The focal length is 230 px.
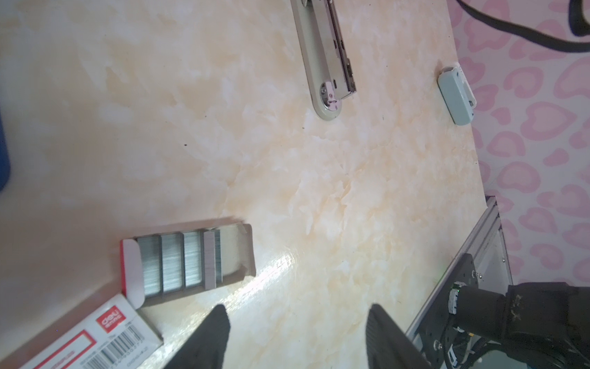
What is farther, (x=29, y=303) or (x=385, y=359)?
(x=29, y=303)

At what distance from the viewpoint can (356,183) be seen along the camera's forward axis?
26.9cm

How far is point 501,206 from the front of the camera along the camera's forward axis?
55.9 cm

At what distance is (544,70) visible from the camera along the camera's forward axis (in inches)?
17.33

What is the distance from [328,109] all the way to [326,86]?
2.3cm

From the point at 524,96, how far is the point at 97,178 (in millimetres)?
693

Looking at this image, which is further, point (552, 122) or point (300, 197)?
point (552, 122)

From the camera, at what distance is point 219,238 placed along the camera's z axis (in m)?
0.173

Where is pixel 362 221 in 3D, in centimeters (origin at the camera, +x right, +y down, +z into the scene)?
(7.8, 4.1, 27.0)

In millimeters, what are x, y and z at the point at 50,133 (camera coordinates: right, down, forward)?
(-133, -26, 127)

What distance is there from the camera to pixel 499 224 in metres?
0.562

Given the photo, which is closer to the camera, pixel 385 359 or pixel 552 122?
pixel 385 359

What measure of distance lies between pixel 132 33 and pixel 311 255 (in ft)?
0.691

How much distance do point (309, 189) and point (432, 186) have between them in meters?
0.257

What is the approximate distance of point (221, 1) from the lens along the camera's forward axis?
0.188m

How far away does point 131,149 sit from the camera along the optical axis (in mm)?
147

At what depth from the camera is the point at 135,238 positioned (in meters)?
0.142

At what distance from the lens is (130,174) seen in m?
0.146

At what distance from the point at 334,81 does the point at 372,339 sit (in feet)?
0.722

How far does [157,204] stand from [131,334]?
71 mm

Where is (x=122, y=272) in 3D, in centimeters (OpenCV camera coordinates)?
(-10.3, 4.9, 13.9)

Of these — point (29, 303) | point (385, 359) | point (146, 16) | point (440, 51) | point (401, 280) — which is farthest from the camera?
point (440, 51)

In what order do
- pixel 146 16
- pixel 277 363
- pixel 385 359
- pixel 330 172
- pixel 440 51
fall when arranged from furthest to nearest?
1. pixel 440 51
2. pixel 330 172
3. pixel 277 363
4. pixel 146 16
5. pixel 385 359
